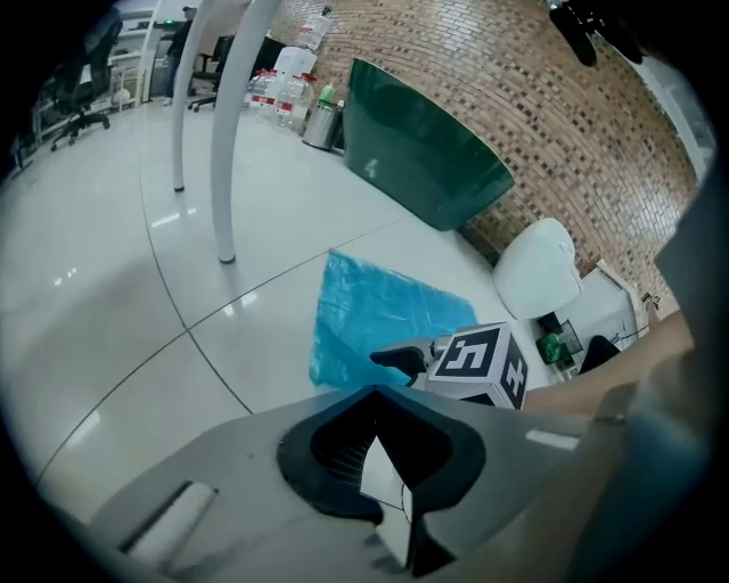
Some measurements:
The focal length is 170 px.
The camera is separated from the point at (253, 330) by 24.0 cm.
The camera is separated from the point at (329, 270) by 39.0 cm.
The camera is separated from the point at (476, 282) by 80.1 cm.
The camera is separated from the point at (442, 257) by 75.3 cm.
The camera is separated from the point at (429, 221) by 92.1 cm.
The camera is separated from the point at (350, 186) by 75.8 cm.
